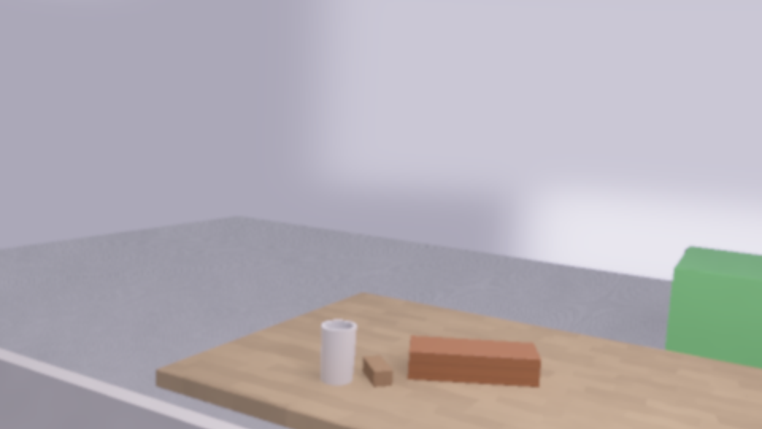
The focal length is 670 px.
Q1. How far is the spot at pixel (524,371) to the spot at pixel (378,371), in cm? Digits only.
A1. 23.2

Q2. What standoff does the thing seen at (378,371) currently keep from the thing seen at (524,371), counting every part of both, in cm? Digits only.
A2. 3.1

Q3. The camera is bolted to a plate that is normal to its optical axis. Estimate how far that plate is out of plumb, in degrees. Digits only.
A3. 8

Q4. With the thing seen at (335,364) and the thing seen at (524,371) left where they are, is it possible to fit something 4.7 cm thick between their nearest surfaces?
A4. yes

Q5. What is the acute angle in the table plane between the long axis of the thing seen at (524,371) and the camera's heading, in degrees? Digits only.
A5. 86

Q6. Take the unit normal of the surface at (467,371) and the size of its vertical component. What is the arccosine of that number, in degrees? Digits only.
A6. 90

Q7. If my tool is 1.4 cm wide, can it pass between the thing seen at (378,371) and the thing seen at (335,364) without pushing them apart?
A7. yes

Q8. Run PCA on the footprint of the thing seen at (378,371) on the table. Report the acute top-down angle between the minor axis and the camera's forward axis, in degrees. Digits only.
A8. 74

